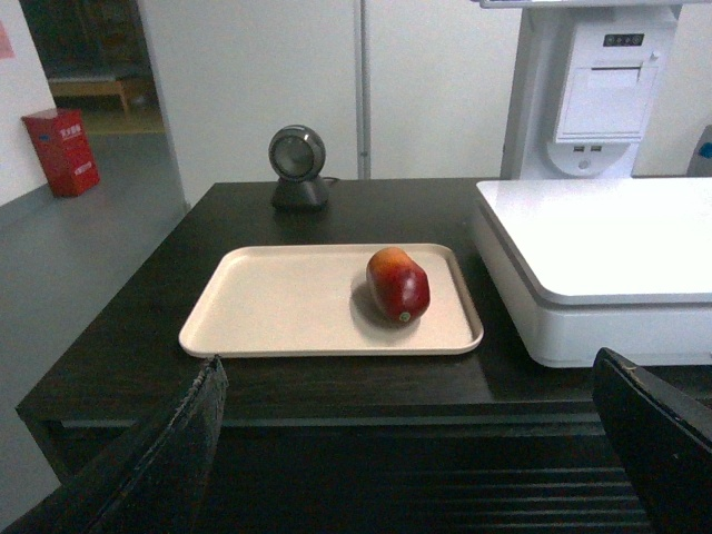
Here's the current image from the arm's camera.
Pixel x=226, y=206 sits 78 cm from the camera.
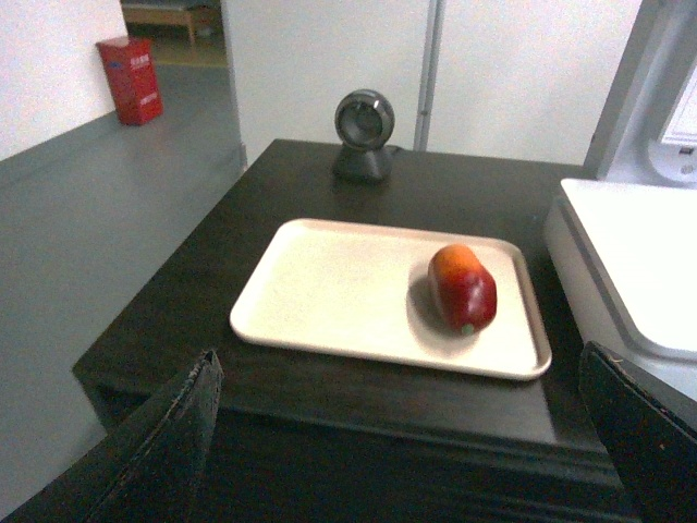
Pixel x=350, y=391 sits 37 cm from the camera.
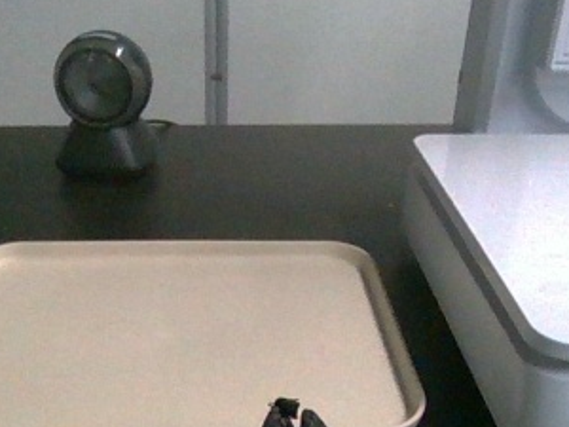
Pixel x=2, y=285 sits 55 cm from the camera.
